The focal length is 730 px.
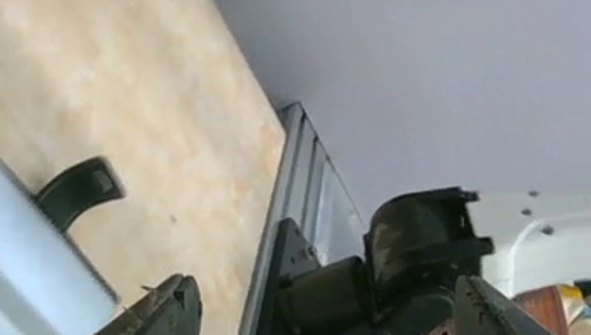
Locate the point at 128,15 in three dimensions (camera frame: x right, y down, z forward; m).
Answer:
(-0.111, -0.101, 0.491)

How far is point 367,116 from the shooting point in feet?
2.645

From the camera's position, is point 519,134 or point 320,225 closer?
point 320,225

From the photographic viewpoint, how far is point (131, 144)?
42.9 cm

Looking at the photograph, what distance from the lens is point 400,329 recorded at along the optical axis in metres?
0.471

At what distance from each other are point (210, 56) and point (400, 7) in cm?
23.6

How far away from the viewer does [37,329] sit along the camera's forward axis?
28.7 centimetres

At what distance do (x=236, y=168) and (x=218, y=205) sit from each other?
0.064 meters

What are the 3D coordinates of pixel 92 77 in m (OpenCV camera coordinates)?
(-0.114, -0.050, 0.417)

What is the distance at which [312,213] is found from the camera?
2.262 ft

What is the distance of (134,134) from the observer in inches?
17.18

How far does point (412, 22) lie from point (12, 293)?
558 mm

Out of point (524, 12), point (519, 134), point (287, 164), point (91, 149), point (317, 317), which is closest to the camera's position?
point (91, 149)

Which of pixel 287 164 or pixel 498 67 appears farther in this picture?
pixel 498 67

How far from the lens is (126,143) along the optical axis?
423 mm

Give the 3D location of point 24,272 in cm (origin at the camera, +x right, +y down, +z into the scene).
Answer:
(-10.8, 4.2, 29.0)

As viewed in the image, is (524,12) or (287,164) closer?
(287,164)

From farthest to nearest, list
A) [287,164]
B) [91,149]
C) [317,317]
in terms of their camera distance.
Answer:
[287,164] > [317,317] > [91,149]

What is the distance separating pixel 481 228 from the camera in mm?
462

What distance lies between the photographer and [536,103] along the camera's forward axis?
0.775 metres

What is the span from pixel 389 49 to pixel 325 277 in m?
0.337

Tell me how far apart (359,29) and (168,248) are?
16.21 inches

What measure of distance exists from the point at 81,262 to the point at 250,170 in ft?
0.904
